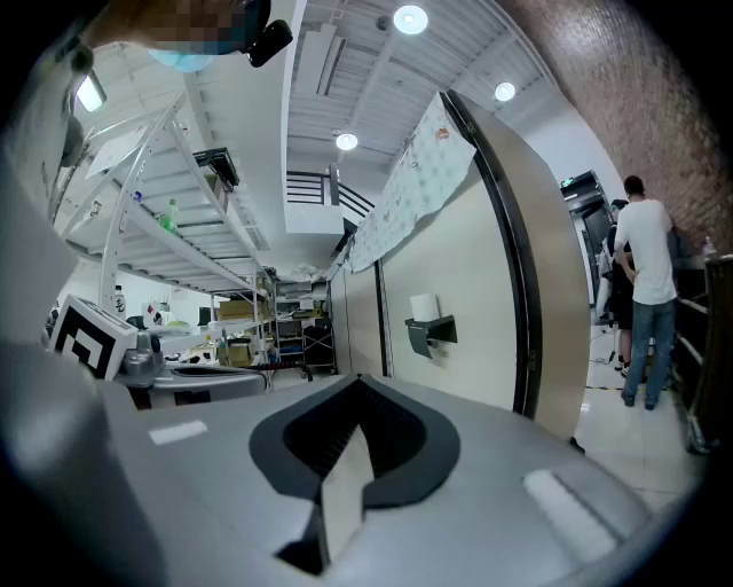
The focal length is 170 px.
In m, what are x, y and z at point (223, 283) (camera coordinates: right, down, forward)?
(-1.429, -0.064, 1.482)

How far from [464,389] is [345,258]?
5.369 feet

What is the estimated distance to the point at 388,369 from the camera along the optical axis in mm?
1135

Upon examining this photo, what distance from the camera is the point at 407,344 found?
2.943 ft

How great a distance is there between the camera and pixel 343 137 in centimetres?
330.3

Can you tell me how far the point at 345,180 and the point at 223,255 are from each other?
3.224m

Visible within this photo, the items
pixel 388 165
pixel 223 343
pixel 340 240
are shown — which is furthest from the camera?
pixel 388 165

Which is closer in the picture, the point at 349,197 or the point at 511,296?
the point at 511,296

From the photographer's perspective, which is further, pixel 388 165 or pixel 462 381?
pixel 388 165

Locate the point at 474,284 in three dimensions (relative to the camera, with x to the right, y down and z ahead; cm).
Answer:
(31.5, -1.5, 44.4)

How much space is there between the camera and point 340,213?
3.092 metres

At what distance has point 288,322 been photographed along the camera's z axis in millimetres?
3524

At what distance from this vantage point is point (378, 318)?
3.947 ft

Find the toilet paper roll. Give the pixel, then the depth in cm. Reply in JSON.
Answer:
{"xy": [424, 306], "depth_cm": 58.0}

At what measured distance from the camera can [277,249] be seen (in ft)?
11.080

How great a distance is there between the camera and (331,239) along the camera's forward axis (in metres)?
3.133

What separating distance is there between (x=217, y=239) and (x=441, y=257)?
187.2cm

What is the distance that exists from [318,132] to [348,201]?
2083mm
